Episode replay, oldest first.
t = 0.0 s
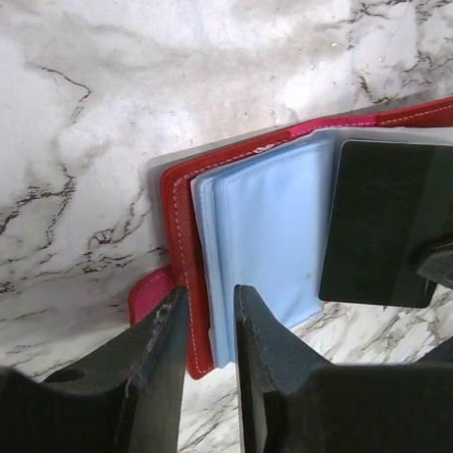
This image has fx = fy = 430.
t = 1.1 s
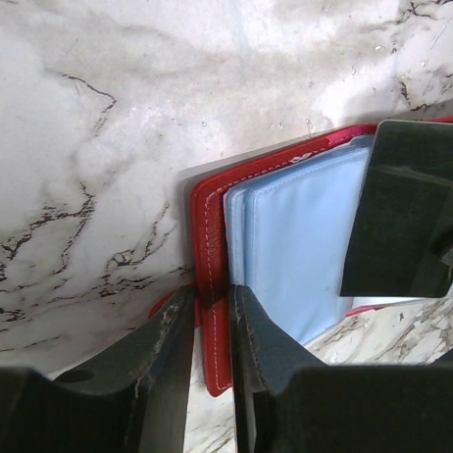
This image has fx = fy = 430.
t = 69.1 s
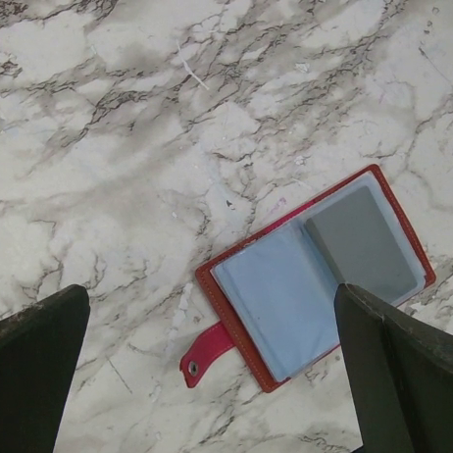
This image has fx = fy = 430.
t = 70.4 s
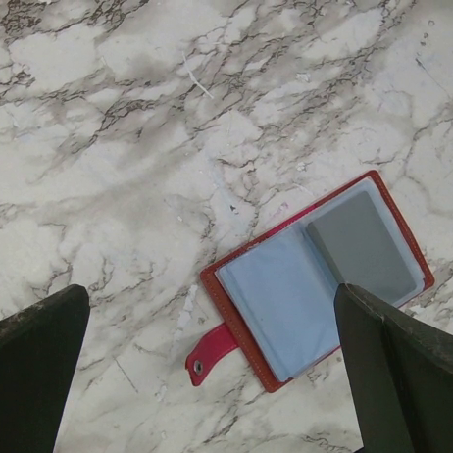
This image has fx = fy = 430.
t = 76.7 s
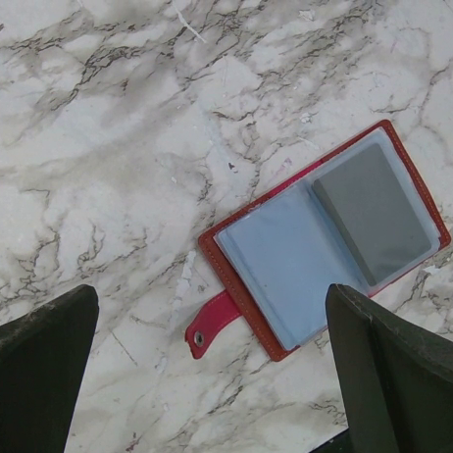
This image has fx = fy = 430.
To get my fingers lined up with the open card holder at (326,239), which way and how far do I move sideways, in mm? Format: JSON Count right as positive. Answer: {"right_mm": 70}
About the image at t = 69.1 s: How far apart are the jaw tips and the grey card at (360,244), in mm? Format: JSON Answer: {"estimate_mm": 187}
